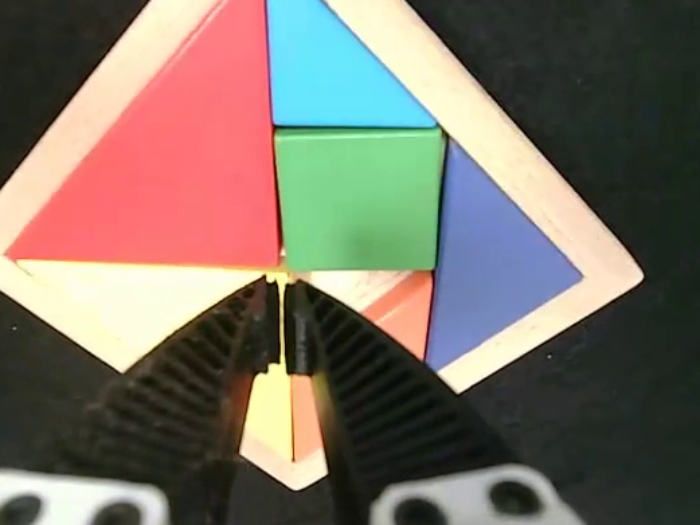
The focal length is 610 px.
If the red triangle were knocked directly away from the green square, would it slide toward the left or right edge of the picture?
Left
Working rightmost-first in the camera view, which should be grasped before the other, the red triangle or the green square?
The green square
